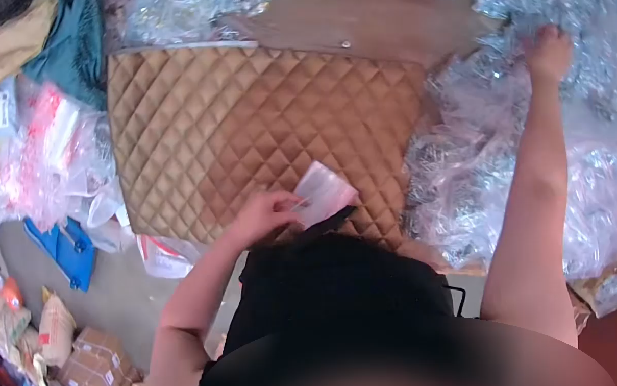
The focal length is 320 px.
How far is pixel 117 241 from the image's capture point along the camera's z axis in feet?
3.230

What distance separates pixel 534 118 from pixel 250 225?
464mm

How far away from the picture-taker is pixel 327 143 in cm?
60.1

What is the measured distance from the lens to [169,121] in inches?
22.75

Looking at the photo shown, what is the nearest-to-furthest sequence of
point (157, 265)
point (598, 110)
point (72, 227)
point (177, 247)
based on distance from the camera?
point (598, 110) < point (177, 247) < point (157, 265) < point (72, 227)

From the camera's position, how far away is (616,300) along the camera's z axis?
84.9 centimetres

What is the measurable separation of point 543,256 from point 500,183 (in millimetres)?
270

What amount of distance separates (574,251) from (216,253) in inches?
31.85

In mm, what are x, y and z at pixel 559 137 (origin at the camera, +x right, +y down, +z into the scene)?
(351, -78, 335)

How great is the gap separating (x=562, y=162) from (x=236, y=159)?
1.870 feet

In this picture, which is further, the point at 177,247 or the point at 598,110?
the point at 177,247

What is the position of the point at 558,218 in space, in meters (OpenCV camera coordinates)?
(0.289, 0.033, 0.281)

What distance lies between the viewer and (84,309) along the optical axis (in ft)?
5.465

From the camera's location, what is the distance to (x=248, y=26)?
1.800 ft

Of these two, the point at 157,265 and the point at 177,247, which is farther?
the point at 157,265

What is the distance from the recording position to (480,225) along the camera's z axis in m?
0.551

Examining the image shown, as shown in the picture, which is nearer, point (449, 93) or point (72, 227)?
point (449, 93)

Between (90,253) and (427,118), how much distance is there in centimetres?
190.5

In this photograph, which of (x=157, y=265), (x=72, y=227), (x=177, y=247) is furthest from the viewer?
(x=72, y=227)

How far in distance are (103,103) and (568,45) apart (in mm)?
889

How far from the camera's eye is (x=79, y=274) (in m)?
1.540

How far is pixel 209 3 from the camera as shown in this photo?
51.0 cm

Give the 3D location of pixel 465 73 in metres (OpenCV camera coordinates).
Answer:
(0.287, -0.226, 0.504)
